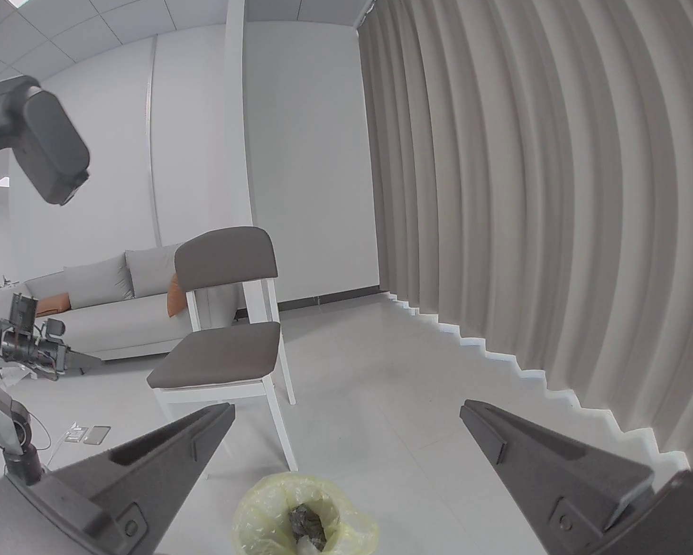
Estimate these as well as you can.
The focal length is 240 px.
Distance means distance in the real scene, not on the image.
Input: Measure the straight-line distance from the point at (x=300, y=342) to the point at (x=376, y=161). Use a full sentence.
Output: The distance from the point at (x=300, y=342) to the point at (x=376, y=161) is 1.84 metres.
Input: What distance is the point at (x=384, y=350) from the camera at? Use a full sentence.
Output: The camera sees the point at (x=384, y=350) at a depth of 1.44 metres.
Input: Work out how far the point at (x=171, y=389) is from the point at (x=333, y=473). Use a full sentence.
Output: The Euclidean distance from the point at (x=171, y=389) to the point at (x=333, y=473) measures 0.56 metres.
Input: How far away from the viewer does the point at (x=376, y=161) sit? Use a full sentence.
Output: Relative to the camera, the point at (x=376, y=161) sits at a depth of 2.32 metres.
